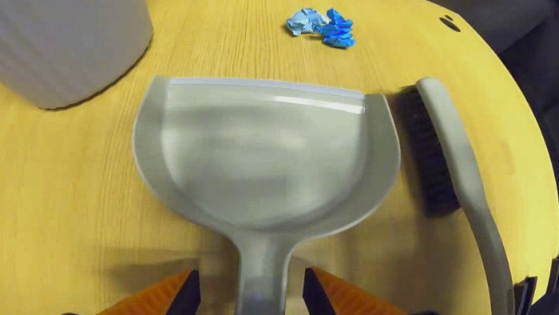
What's the depth of the point at (49,235) in this frame? Maybe 14.5 cm.
What's the depth of the point at (307,162) in this frame? Maybe 19.8 cm.
What's the depth of the point at (367,265) in this frame? Maybe 17.4 cm.
What's the depth of the point at (448,113) in this frame? Maybe 18.2 cm.
What's the depth of the point at (270,72) in this frame? Maybe 24.1 cm.
What's the depth of the point at (332,186) in this frame? Maybe 19.2 cm.
